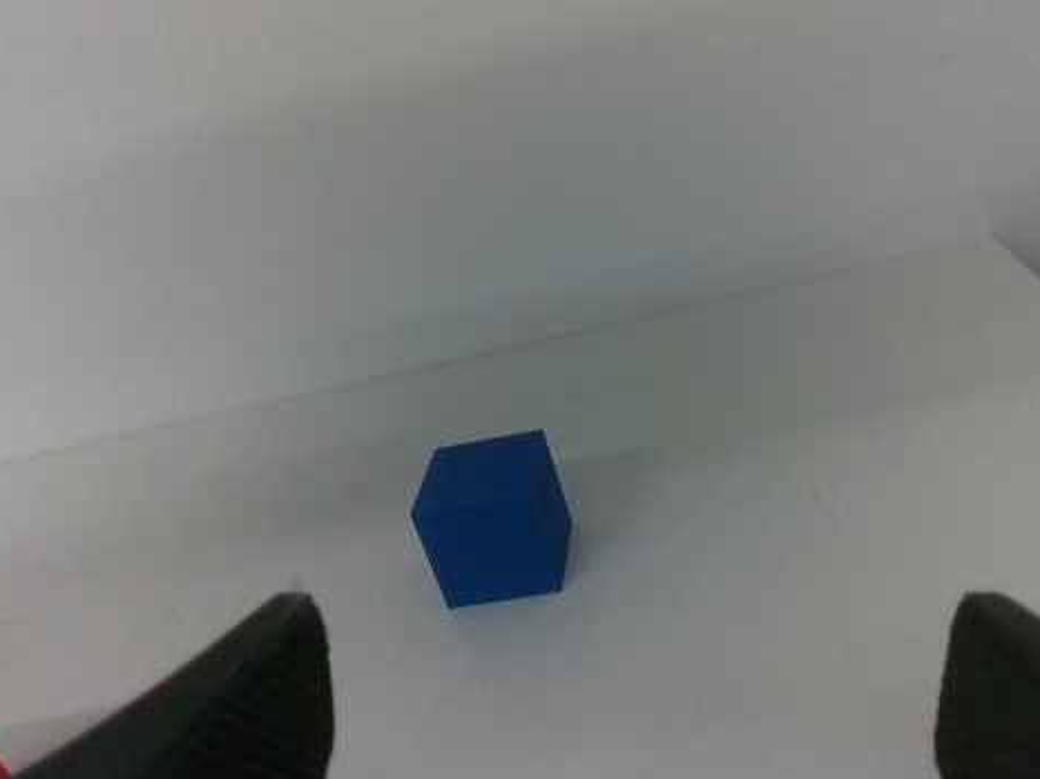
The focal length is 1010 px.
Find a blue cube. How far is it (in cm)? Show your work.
Position in the image: (489, 518)
Edge pixels: (477, 443), (505, 598)
Size in pixels = √((505 − 477)² + (598 − 443)²) = 158 px
True size ≈ 6.7 cm
Depth = focal length × true size / size in pixels = 1010 × 6.7 / 158 = 42.8 cm
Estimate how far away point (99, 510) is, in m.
0.585
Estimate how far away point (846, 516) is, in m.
0.424
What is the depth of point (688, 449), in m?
0.496
